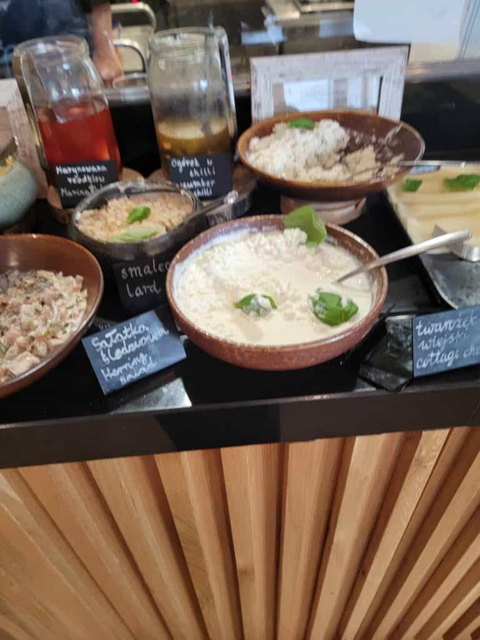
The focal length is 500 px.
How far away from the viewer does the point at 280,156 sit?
104 cm

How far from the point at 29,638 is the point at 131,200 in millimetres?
1062

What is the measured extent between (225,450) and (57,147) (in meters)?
0.69

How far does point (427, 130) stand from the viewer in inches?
49.7

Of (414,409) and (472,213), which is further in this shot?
(472,213)

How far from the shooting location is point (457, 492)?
36.9 inches

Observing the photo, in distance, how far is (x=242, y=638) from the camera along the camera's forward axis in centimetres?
149

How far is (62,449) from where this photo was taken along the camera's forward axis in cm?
76

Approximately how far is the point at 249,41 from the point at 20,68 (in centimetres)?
131

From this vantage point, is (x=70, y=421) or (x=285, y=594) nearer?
(x=70, y=421)

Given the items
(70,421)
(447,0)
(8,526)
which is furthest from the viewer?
(447,0)

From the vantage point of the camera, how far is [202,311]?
0.76 meters

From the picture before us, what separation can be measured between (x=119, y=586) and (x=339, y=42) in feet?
5.23

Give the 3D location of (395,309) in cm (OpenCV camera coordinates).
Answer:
(27, -2, 86)

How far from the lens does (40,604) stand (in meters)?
1.11

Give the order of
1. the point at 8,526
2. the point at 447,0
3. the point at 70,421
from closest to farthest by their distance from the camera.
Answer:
the point at 70,421 → the point at 8,526 → the point at 447,0

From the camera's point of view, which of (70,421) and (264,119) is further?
(264,119)

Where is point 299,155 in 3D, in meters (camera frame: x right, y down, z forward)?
(0.13, -0.35, 1.07)

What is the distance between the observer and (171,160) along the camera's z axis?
3.25 feet

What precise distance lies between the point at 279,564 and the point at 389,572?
29 centimetres

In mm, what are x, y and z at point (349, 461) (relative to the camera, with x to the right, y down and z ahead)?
(190, 245, 867)

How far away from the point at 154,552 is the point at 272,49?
183cm

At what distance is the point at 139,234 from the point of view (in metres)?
0.85
